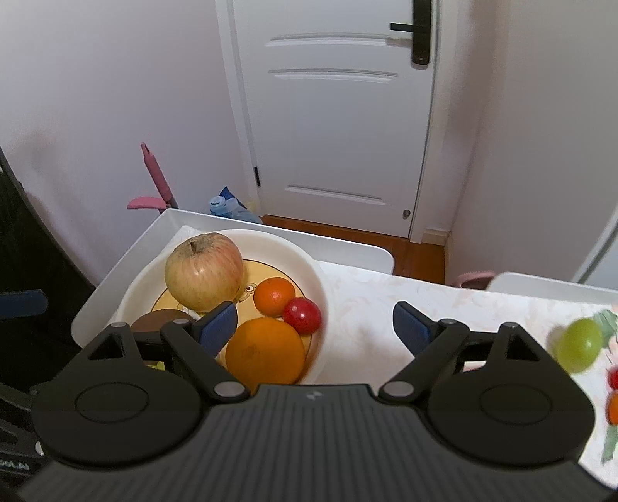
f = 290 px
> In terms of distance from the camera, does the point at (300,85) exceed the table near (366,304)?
yes
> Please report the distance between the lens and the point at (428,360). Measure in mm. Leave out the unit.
69
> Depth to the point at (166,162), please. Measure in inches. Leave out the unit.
33.6
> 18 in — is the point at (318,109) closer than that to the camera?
no
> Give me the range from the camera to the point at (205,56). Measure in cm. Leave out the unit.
87.0
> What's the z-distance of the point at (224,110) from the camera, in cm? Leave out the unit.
108.8
